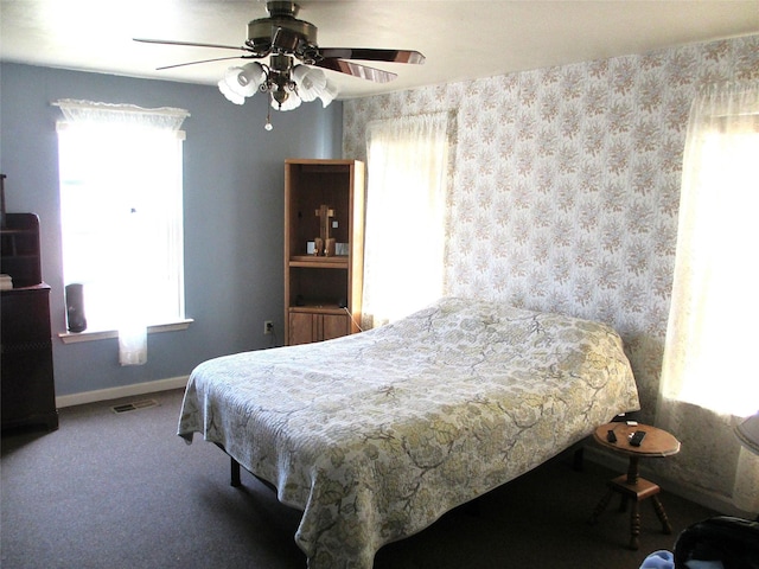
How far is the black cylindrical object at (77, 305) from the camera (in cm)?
407.0
